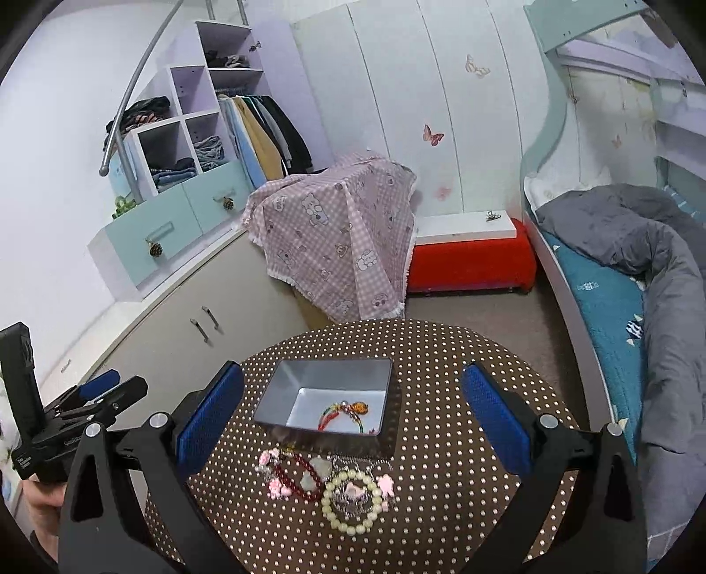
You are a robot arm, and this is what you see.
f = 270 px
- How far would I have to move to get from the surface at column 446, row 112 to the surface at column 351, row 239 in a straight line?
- around 968 millimeters
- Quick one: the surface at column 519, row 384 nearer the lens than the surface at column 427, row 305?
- yes
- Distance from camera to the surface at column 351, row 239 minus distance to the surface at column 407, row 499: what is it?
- around 773 millimeters
